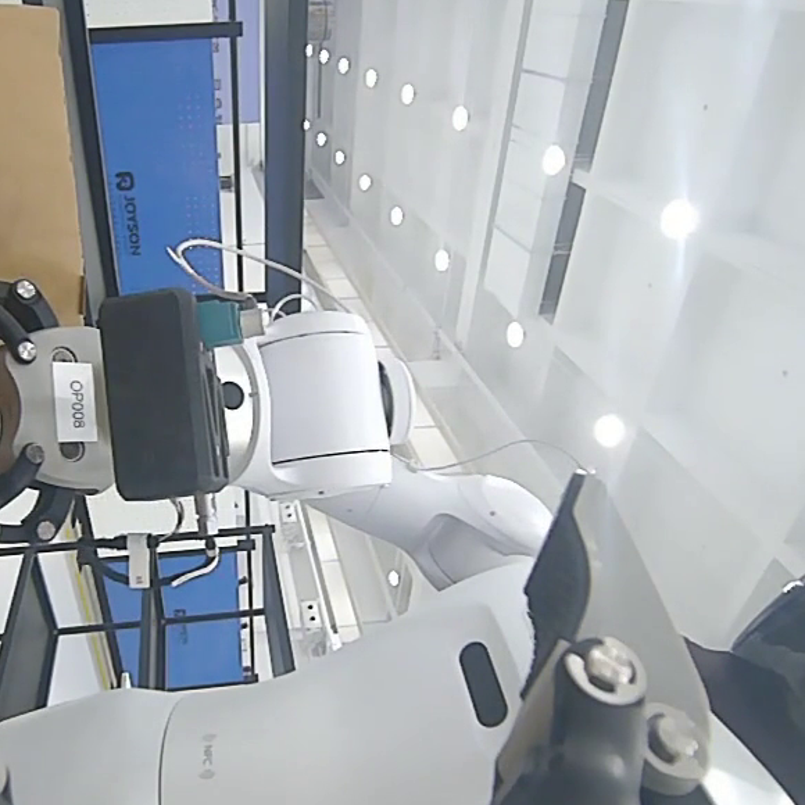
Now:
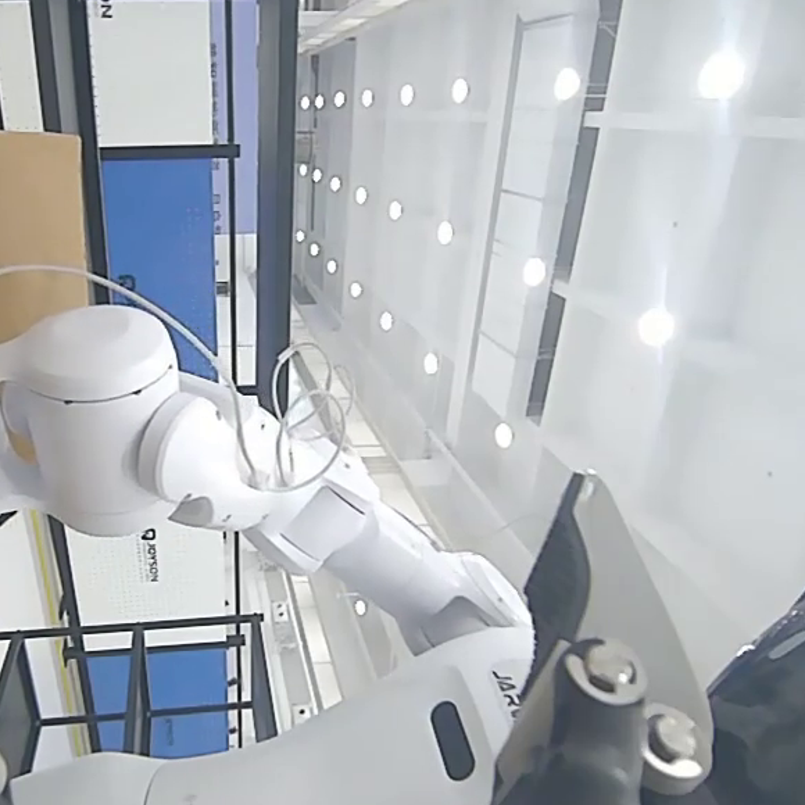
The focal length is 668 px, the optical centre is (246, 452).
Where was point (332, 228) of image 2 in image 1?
[340, 114]
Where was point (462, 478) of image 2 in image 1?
[472, 379]
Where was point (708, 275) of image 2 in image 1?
[738, 164]
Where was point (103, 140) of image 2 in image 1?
[91, 20]
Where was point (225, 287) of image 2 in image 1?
[229, 183]
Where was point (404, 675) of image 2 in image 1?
[424, 612]
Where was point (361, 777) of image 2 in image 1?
[386, 719]
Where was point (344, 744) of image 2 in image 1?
[368, 683]
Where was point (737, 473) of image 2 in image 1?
[753, 375]
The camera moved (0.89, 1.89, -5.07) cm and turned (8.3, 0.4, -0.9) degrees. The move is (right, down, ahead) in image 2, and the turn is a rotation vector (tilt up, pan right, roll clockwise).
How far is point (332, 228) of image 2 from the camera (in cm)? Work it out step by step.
Same point in image 1: (340, 114)
Lens distortion: small
With the camera's turn undone = (340, 114) rotated by (-8.3, -0.4, 0.9) degrees = (334, 230)
Shift in x = 334 − 332 = 2 px, too small to triangulate
Estimated depth ≈ 714.8 cm
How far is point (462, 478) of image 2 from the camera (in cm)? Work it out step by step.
Same point in image 1: (472, 379)
Lens distortion: small
With the camera's turn undone = (472, 379) rotated by (-8.3, -0.4, 0.9) degrees = (466, 480)
Shift in x = 466 − 462 = 4 px, too small to triangulate
Estimated depth ≈ 608.2 cm
